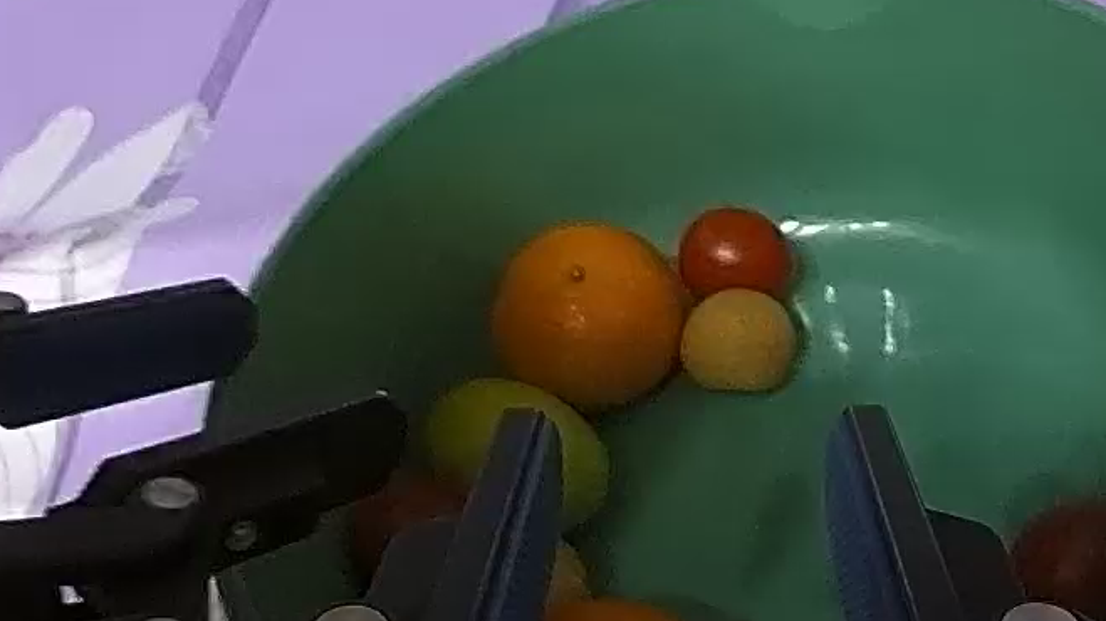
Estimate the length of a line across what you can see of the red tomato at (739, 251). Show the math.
Physical span ≈ 2.7 cm
Endpoints: (678, 251), (789, 251)
Apparent span = 789 - 678 = 111 px
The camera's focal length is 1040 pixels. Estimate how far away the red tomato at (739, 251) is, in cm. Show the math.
Distance from the camera = focal length * physical span / apparent span = 1040 * 2.7 / 111 = 25.3 cm
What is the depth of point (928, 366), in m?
0.24
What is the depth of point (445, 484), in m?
0.21
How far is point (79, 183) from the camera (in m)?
0.37
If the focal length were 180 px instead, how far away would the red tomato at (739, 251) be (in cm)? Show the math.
Distance from the camera = focal length * physical span / apparent span = 180 * 2.7 / 111 = 4.4 cm
